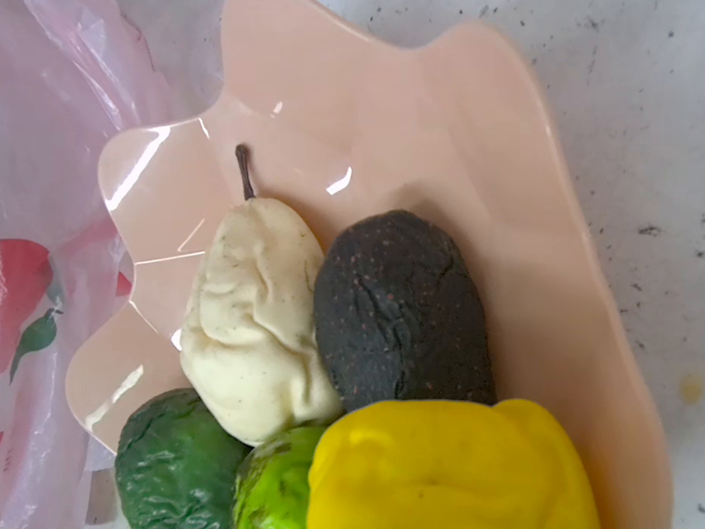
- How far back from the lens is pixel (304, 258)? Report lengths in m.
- 0.20 m
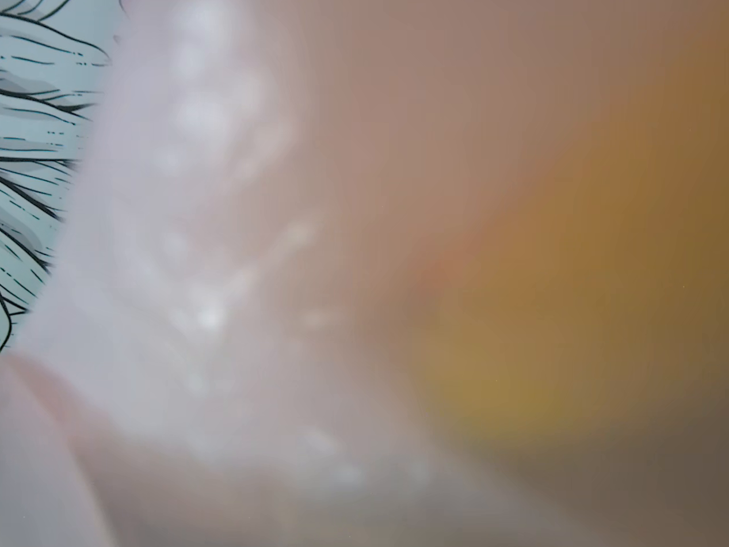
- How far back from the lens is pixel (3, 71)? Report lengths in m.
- 0.25 m
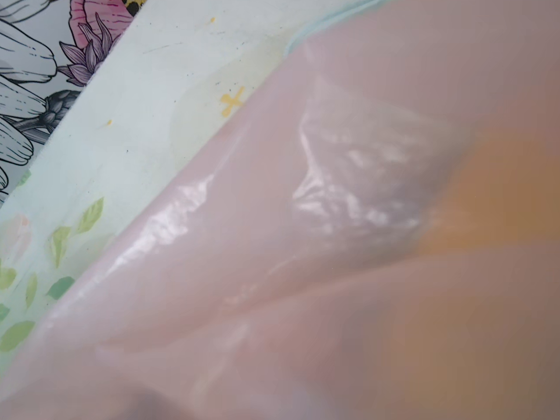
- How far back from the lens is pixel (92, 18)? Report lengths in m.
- 0.29 m
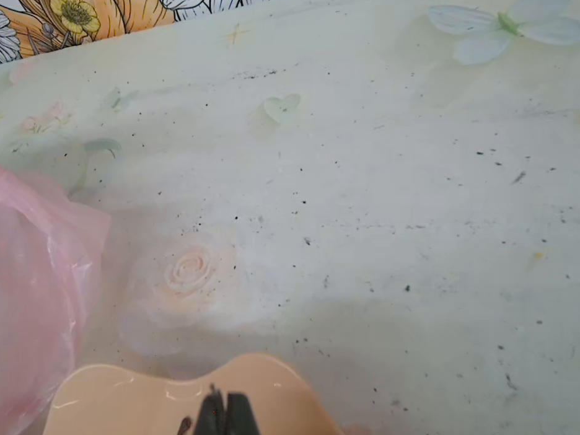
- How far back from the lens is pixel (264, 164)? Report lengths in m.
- 0.33 m
